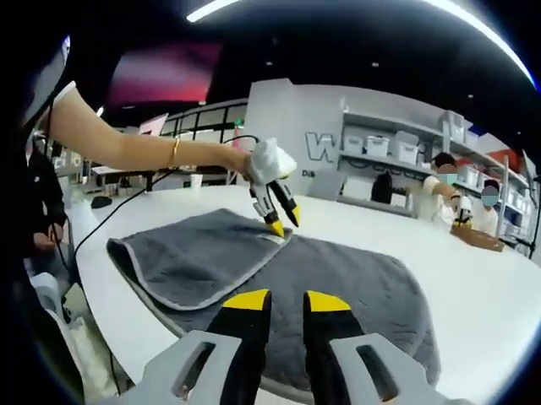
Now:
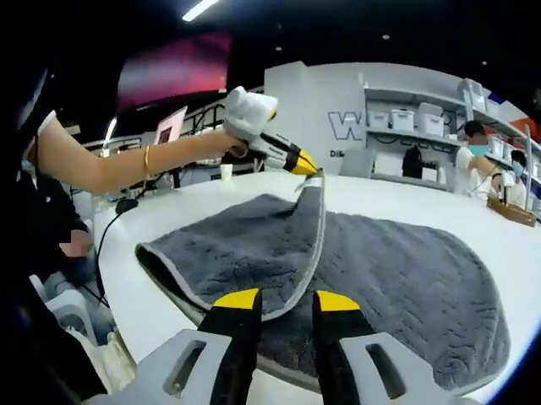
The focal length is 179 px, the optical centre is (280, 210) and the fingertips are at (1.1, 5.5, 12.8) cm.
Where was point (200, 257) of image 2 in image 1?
[166, 260]
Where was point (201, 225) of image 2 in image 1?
[168, 230]
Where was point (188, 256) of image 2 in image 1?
[155, 257]
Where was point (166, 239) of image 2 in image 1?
[136, 238]
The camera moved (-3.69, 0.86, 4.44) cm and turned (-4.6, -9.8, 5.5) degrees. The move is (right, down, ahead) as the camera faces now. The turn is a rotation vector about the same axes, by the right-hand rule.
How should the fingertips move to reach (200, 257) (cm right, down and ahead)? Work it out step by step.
Match in image 1: (166, 260)
Lens distortion: too large to triangulate
Depth ≈ 18.4 cm
Right of the camera ≈ -9.1 cm
Down from the camera ≈ 5.4 cm
From the fingertips = (right, down, depth) - fingertips = (-9.1, 5.4, 18.4) - (1.1, 5.5, 12.8) = (-10.2, -0.1, 5.6) cm
Would the fingertips close on that exact spot? no
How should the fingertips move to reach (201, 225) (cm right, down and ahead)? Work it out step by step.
Match in image 1: (168, 230)
Lens distortion: too large to triangulate
Depth ≈ 29.3 cm
Right of the camera ≈ -14.0 cm
Down from the camera ≈ 2.6 cm
From the fingertips = (right, down, depth) - fingertips = (-14.0, 2.6, 29.3) - (1.1, 5.5, 12.8) = (-15.1, -2.9, 16.5) cm
Would the fingertips close on that exact spot? no
